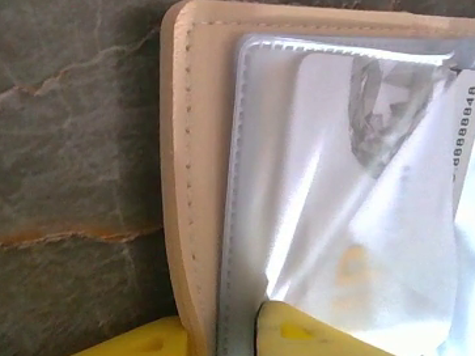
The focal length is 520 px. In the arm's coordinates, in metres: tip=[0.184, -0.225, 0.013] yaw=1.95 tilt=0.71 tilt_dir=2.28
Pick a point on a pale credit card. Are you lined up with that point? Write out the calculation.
Pale credit card: at (385, 170)
Spot straight below the gripper: (228, 335)
Gap right in the image: about 0.034 m
Gap up in the image: about 0.026 m
Image right, in the arm's axes = (cos(yaw), sin(yaw)) = (cos(1.95), sin(1.95)) = (-0.370, 0.929)
Image up, in the arm's axes = (-sin(yaw), cos(yaw)) = (-0.929, -0.370)
Move = gap right * image right + gap up * image up = 0.034 * (-0.370, 0.929) + 0.026 * (-0.929, -0.370) = (-0.037, 0.022) m
New position = tip + move = (0.184, -0.225) + (-0.037, 0.022) = (0.147, -0.203) m
Distance to move = sqrt((-0.037)^2 + 0.022^2) = 0.043 m
Lined up (within 0.02 m)? 0.043 >= 0.02, so no
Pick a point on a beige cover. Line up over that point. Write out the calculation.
Beige cover: at (189, 157)
Spot straight below the gripper: (228, 335)
Gap right in the image: about -0.006 m
Gap up in the image: about 0.035 m
Image right, in the arm's axes = (cos(yaw), sin(yaw)) = (cos(1.95), sin(1.95)) = (-0.370, 0.929)
Image up, in the arm's axes = (-sin(yaw), cos(yaw)) = (-0.929, -0.370)
Move = gap right * image right + gap up * image up = -0.006 * (-0.370, 0.929) + 0.035 * (-0.929, -0.370) = (-0.030, -0.019) m
New position = tip + move = (0.184, -0.225) + (-0.030, -0.019) = (0.154, -0.244) m
Distance to move = sqrt((-0.030)^2 + (-0.019)^2) = 0.036 m
Lined up to begin with (within 0.02 m)? 0.036 >= 0.02, so no
